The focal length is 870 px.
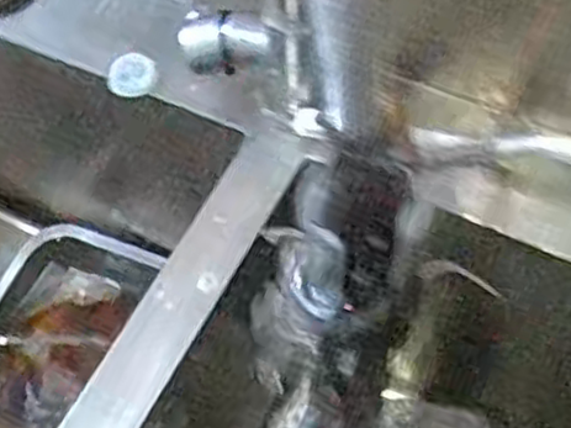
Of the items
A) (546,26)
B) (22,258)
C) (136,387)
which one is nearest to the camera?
(136,387)

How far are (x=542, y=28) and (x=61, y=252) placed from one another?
467 millimetres

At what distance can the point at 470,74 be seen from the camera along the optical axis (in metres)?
0.542

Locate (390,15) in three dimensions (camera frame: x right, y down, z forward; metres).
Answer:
(0.065, -0.123, 0.540)

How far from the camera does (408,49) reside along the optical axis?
1.770 feet

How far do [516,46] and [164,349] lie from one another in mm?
282

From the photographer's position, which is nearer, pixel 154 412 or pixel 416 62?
pixel 154 412

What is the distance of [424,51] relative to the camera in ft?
1.774

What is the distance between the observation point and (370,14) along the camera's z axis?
1.769 ft

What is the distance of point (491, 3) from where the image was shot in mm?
539

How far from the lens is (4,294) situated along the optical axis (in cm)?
77.3

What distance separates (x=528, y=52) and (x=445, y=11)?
0.186ft

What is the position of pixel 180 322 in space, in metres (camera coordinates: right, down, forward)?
(-0.059, 0.061, 0.484)

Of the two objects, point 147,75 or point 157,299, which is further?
point 147,75

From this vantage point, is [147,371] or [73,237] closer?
[147,371]

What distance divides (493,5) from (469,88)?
5.3cm

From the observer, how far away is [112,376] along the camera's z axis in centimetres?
47.4

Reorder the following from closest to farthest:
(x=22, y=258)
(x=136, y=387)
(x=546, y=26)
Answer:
(x=136, y=387) → (x=546, y=26) → (x=22, y=258)

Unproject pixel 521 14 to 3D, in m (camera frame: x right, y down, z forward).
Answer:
(0.145, -0.123, 0.536)

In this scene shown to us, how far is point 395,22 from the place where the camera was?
1.772 feet

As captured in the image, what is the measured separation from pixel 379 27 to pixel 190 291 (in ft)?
0.656

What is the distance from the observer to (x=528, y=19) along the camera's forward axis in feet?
1.758
